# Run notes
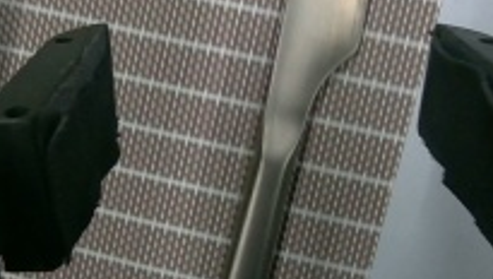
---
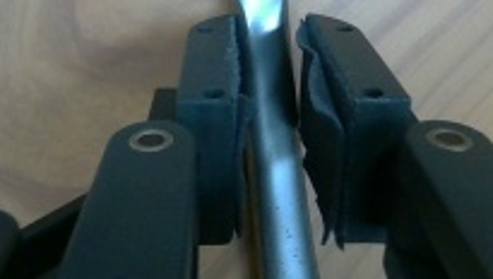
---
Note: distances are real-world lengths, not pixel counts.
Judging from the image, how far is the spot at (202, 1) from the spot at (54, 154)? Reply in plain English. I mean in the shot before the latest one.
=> Straight-line distance, the spot at (202, 1) to the spot at (54, 154): 77 mm.
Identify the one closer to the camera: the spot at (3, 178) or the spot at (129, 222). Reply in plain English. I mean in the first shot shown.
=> In the comparison between the spot at (3, 178) and the spot at (129, 222), the closer to the camera is the spot at (3, 178).
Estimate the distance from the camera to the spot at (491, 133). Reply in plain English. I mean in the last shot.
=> The range from the camera to the spot at (491, 133) is 130 mm.
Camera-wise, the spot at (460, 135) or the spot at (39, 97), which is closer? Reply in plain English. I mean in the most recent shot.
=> When the spot at (460, 135) and the spot at (39, 97) are compared by distance to the camera, the closer is the spot at (460, 135).
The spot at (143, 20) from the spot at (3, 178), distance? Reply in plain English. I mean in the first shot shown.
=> The estimated distance from the spot at (3, 178) to the spot at (143, 20) is 77 mm.
